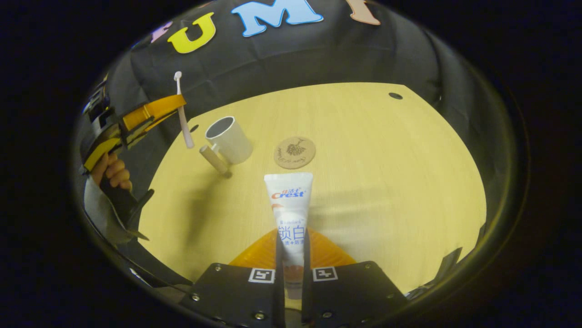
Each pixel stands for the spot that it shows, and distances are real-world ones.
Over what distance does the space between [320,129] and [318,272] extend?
0.349 metres

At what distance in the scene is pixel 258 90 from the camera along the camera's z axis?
60.0 cm

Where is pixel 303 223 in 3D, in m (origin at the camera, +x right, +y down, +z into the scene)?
(0.011, 0.060, 0.127)

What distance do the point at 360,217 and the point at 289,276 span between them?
159mm

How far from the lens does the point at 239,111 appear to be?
526 mm

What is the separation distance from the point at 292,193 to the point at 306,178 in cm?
2.0

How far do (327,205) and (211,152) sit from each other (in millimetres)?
241

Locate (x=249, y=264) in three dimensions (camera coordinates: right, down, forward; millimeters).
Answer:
(-29, 75, 76)

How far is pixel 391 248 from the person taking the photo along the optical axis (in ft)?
0.517

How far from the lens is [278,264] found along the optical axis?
0.079m

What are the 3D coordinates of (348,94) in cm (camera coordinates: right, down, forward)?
(20.9, -30.3, 44.4)

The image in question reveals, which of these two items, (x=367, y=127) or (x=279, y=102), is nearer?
(x=367, y=127)

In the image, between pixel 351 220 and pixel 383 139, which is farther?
pixel 383 139

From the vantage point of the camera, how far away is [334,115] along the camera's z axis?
0.381 meters

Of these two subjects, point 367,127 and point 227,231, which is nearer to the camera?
point 227,231

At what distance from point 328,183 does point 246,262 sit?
211 mm

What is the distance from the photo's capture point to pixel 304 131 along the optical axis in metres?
0.364

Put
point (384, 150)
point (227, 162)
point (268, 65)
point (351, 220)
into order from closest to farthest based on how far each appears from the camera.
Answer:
point (351, 220) < point (384, 150) < point (227, 162) < point (268, 65)

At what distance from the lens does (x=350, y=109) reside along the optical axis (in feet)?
1.262

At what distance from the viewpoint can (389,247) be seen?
0.527ft

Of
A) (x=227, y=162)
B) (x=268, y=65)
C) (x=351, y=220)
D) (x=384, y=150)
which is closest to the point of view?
(x=351, y=220)

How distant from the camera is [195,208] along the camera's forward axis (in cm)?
29.0

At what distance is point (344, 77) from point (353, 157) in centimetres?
49.4
